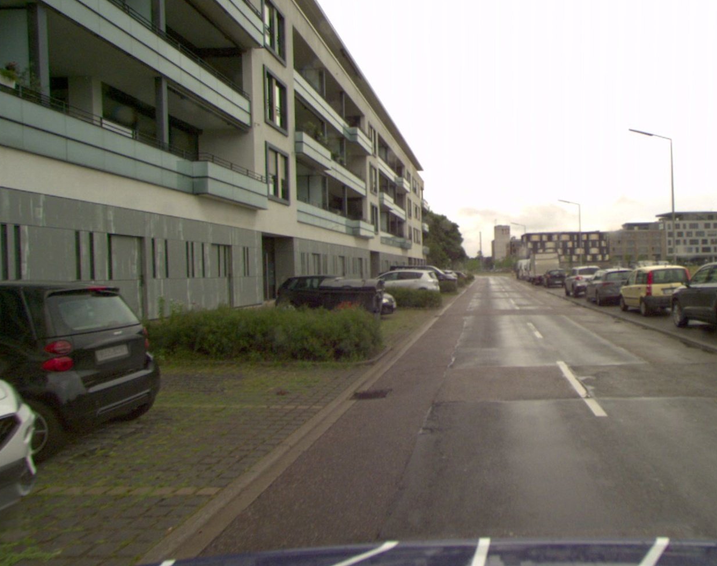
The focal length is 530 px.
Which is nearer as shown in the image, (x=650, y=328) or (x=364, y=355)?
(x=364, y=355)

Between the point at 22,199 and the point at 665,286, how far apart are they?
1608 cm

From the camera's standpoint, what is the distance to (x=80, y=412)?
5385mm

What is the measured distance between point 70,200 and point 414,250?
5755cm

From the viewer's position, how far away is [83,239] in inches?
594

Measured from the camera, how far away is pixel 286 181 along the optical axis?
92.2 ft

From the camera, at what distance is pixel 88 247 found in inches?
602

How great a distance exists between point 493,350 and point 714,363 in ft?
13.7

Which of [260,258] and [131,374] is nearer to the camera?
[131,374]

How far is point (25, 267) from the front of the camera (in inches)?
532

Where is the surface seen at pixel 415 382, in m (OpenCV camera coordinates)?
(0.95, 1.54, 8.23)

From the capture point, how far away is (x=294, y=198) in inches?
1137

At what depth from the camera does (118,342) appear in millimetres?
6023

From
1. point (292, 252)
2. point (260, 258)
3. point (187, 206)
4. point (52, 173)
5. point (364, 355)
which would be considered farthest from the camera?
point (292, 252)

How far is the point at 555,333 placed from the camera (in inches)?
506

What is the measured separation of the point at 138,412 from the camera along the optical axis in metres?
6.24

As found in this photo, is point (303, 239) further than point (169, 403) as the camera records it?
Yes

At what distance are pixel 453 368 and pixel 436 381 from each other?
3.16 ft

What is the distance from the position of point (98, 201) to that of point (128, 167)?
1833 millimetres

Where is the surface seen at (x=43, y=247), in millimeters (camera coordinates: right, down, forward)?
(-6782, -807, 13960)

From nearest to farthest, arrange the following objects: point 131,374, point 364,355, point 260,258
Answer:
point 131,374 → point 364,355 → point 260,258

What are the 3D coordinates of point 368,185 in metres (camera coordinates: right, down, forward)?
(1.28, -8.20, 45.48)

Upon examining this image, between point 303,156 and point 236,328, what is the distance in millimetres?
20772
